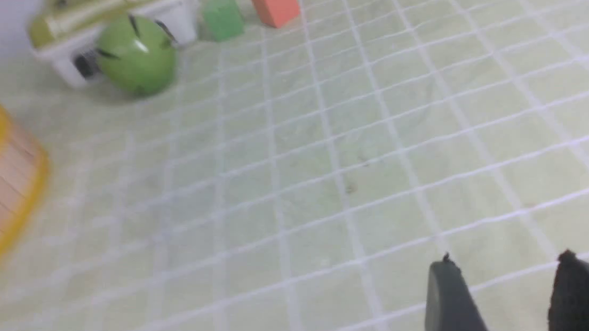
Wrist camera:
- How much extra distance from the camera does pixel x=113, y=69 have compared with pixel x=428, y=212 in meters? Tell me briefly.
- 0.202 metres.
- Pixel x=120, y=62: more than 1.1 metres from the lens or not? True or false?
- False
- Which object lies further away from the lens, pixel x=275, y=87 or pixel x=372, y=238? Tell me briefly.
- The farther one is pixel x=275, y=87.
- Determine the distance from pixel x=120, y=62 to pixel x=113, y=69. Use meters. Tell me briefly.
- 0.012 metres or so.
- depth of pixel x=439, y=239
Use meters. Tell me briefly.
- It's 0.269 metres away.
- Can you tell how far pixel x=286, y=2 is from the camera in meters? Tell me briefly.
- Estimated at 0.524 metres.
